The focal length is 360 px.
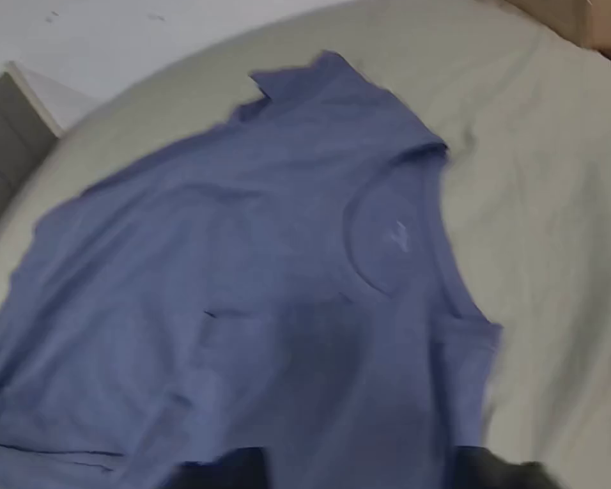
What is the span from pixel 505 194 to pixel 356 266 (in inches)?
5.39

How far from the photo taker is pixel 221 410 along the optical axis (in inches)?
8.85

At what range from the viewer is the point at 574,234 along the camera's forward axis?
218 millimetres

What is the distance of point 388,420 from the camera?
0.180 metres

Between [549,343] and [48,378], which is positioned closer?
[549,343]

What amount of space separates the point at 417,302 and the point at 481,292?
4.4 cm

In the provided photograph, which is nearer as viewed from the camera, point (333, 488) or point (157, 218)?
point (333, 488)

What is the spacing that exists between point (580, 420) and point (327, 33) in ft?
2.570

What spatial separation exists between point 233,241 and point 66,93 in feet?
4.196

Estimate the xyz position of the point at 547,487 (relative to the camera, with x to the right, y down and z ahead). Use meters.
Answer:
(0.051, 0.051, 0.053)

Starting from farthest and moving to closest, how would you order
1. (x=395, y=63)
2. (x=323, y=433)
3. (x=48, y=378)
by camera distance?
(x=395, y=63), (x=48, y=378), (x=323, y=433)

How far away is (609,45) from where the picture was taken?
1.305 feet

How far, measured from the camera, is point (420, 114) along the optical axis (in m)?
0.373

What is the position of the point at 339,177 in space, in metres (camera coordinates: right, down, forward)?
(0.030, -0.062, 0.332)

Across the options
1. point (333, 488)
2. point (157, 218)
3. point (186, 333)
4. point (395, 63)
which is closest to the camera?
point (333, 488)

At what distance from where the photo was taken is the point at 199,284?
0.308 metres

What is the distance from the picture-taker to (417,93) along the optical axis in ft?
1.339

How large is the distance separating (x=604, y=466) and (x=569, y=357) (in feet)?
0.226

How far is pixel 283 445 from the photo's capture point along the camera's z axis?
0.623ft

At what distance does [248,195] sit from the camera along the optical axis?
1.178 feet

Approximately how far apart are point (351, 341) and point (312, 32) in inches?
29.47

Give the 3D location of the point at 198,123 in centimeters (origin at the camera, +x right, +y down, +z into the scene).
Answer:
(-17.6, -19.9, 56.5)

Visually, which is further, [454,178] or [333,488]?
[454,178]
